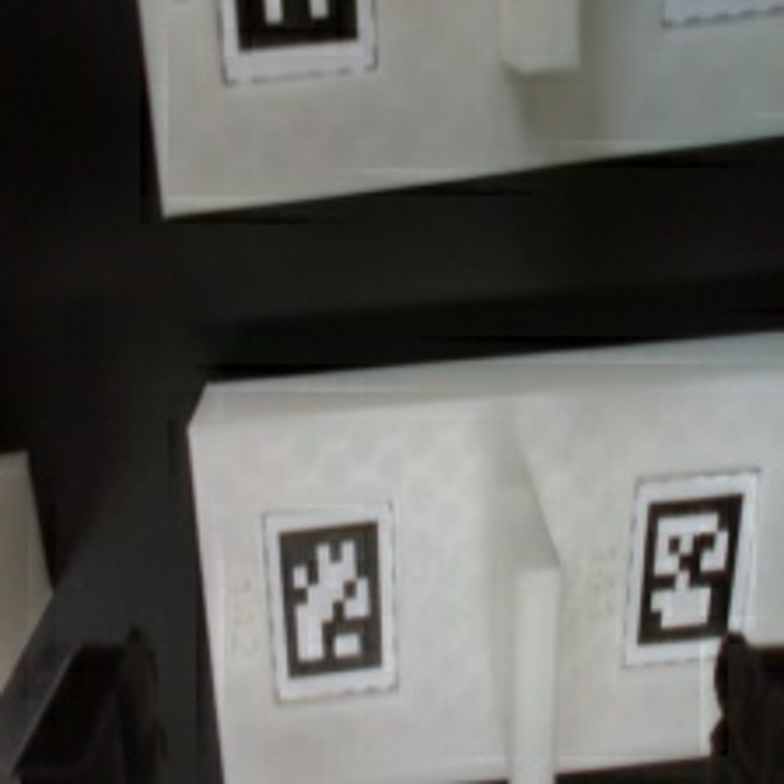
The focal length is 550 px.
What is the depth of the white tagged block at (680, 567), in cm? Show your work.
Actual size ≈ 2.5 cm
Edge pixels: (631, 564), (746, 572)
Size in the image = √((746 - 631)² + (572 - 564)²) = 115 px
Distance = focal length × actual size / size in the image = 550 × 2.5 / 115 = 12.0 cm
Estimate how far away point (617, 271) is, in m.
0.115
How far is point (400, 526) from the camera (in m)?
0.111
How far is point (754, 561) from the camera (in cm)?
11.7
